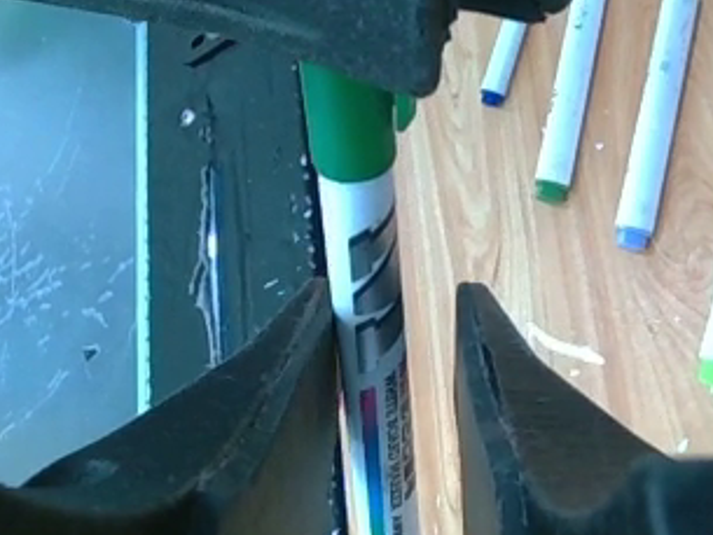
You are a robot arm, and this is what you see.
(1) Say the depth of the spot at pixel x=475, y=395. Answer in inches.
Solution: approx. 3.8 inches
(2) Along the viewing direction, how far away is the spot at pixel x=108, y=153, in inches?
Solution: approx. 21.6 inches
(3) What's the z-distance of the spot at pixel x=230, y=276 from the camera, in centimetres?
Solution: approx. 45.1 centimetres
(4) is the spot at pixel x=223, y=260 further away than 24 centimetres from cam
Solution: yes
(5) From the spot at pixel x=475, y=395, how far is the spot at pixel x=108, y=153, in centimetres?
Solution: approx. 48.6 centimetres
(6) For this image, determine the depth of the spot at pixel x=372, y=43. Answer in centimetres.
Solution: approx. 8.7 centimetres
